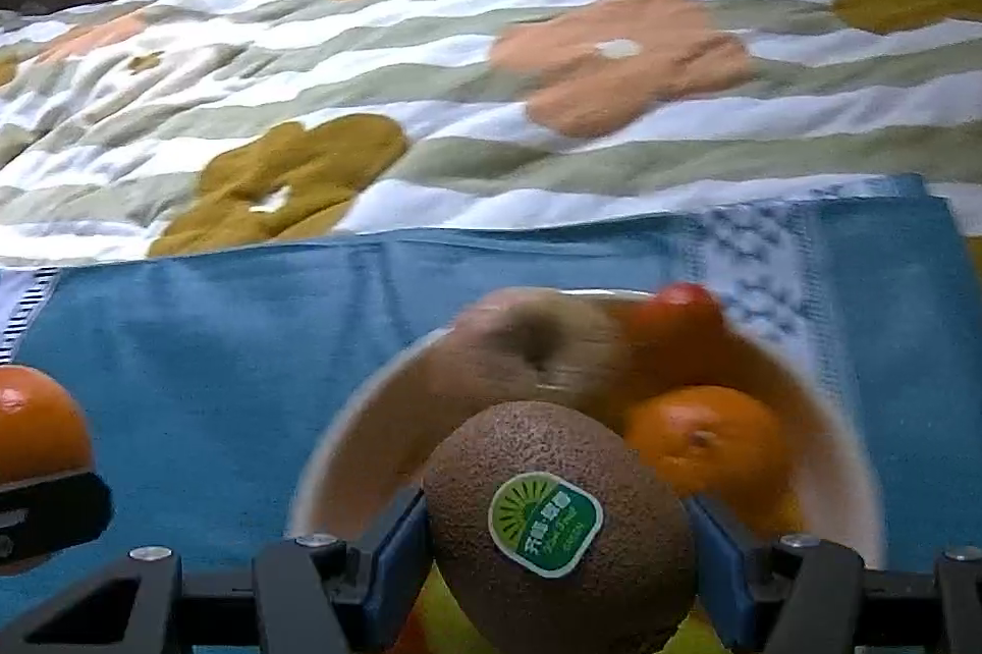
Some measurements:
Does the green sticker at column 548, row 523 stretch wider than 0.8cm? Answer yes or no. Yes
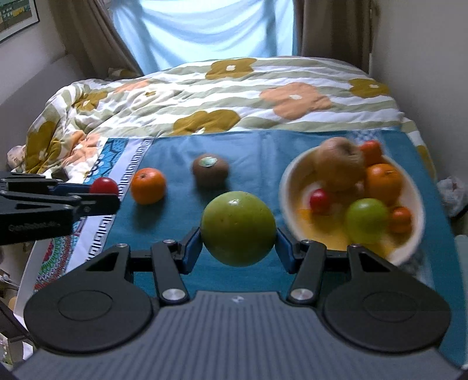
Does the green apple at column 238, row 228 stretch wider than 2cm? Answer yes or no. Yes
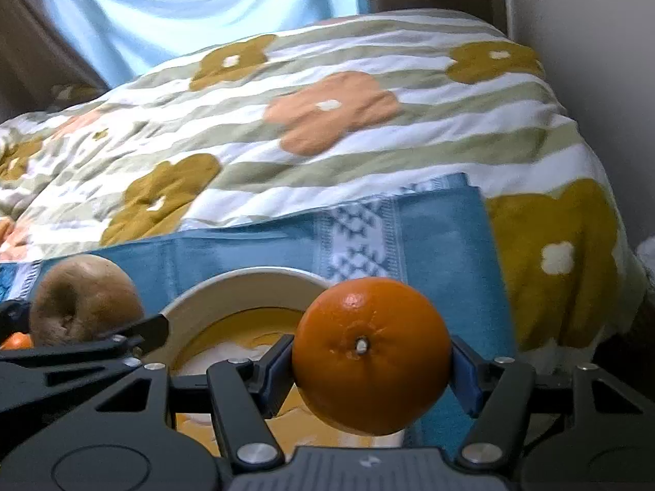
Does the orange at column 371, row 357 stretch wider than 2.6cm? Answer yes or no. Yes
